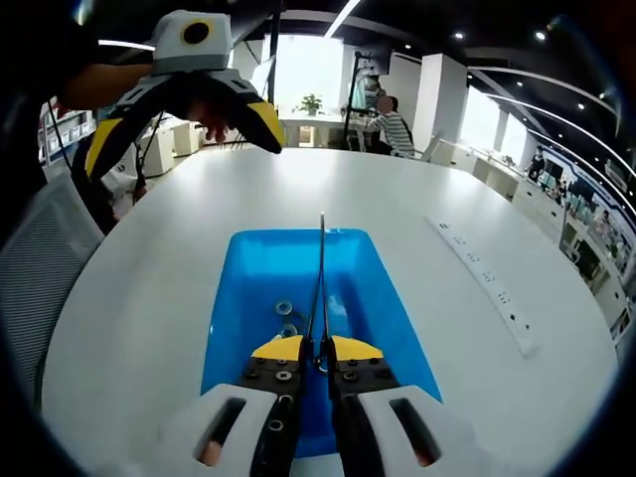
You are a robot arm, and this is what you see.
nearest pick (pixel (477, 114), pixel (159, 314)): pixel (159, 314)
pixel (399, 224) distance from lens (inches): 12.4
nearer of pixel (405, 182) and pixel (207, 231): pixel (207, 231)
